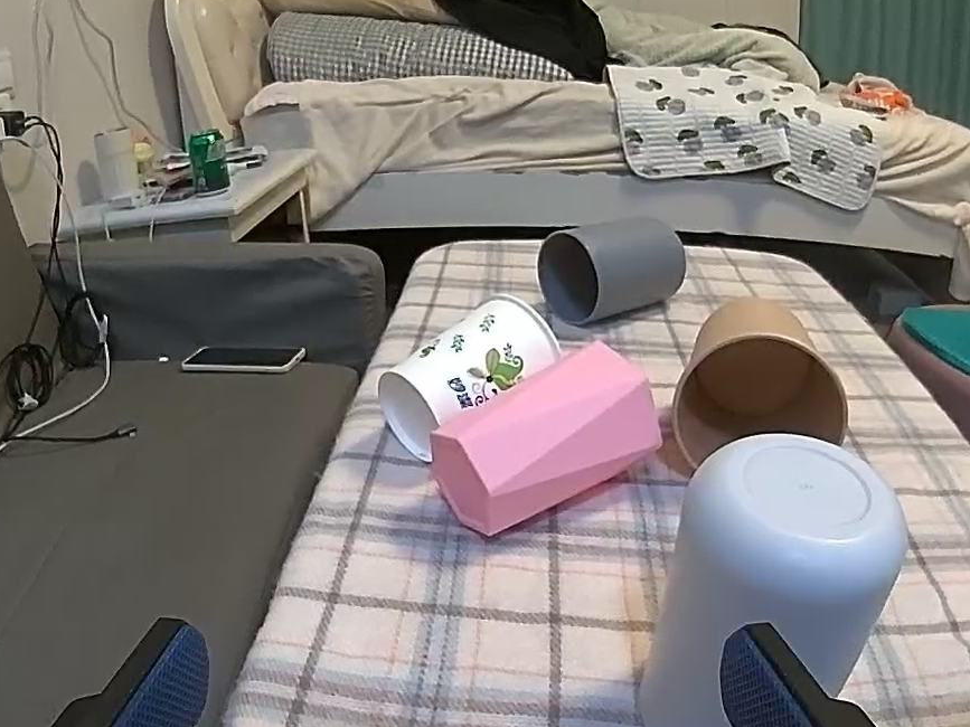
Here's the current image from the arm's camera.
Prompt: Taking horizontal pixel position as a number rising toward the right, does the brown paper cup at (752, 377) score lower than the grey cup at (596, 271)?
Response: no

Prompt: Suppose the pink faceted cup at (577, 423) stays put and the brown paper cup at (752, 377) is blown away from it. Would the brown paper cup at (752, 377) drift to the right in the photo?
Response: yes

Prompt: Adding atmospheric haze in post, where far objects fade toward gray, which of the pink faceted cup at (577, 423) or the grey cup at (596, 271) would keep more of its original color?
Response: the pink faceted cup

